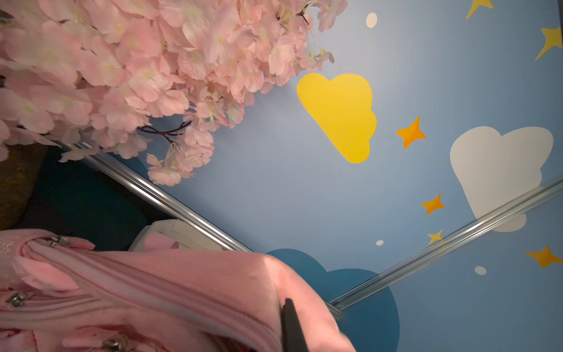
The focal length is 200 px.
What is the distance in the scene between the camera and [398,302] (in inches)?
25.13

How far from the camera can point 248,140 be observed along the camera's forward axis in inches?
17.55

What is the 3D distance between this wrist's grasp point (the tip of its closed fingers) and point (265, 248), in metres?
0.545

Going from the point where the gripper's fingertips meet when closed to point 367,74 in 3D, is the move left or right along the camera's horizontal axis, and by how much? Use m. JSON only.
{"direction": "right", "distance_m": 0.171}

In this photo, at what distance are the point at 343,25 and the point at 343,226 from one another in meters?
0.443

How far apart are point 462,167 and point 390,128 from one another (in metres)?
0.218

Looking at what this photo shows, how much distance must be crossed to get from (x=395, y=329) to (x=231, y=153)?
0.699 m

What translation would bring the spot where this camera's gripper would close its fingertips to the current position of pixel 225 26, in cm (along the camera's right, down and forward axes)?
(-4.5, -17.4, 6.9)

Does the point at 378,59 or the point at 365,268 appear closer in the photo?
the point at 378,59

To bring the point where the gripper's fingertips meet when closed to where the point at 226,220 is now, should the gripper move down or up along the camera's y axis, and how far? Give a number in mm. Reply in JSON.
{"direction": "down", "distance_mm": 48}

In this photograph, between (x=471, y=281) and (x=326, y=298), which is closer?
(x=471, y=281)

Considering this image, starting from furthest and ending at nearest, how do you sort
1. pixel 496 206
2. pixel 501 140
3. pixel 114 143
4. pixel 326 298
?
pixel 326 298
pixel 496 206
pixel 501 140
pixel 114 143

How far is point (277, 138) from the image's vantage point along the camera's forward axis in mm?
444

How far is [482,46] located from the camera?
352 millimetres

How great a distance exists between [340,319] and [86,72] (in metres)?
0.892

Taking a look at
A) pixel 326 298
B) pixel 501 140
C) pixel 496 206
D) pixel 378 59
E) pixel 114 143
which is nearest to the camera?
pixel 114 143

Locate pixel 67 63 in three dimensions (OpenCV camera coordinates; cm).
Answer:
(-15.6, -8.4, 14.6)

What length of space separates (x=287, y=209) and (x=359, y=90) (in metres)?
0.314

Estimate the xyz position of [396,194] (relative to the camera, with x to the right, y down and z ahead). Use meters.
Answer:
(0.310, 0.027, 0.517)

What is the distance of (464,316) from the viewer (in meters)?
0.521

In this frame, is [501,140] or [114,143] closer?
[114,143]

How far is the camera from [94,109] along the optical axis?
17.6 centimetres

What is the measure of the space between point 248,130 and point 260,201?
0.597 feet

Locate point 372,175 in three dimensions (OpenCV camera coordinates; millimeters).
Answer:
(232, -19, 488)

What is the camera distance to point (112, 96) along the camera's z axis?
166 mm

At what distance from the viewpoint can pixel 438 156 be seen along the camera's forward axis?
461 millimetres

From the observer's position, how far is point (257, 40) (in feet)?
0.610
